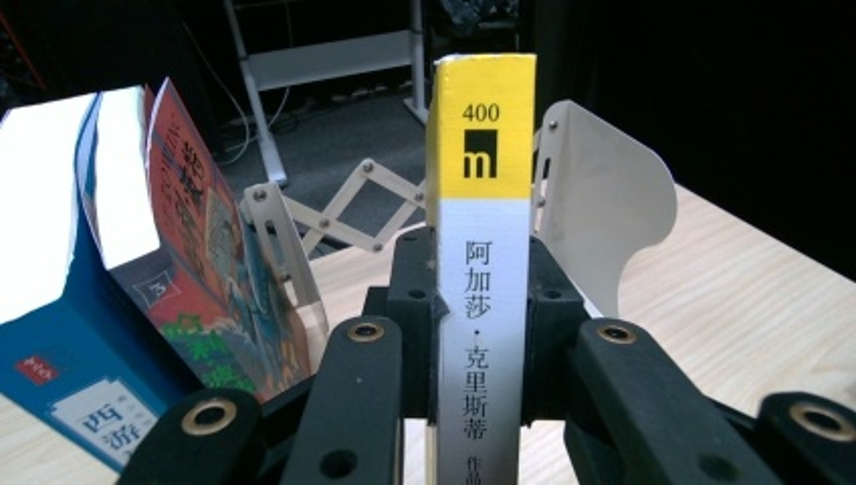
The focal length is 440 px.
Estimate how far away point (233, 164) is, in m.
1.792
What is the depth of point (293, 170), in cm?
176.4
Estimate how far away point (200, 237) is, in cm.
21.1
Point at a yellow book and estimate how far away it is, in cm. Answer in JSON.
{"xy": [479, 118], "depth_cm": 7.3}
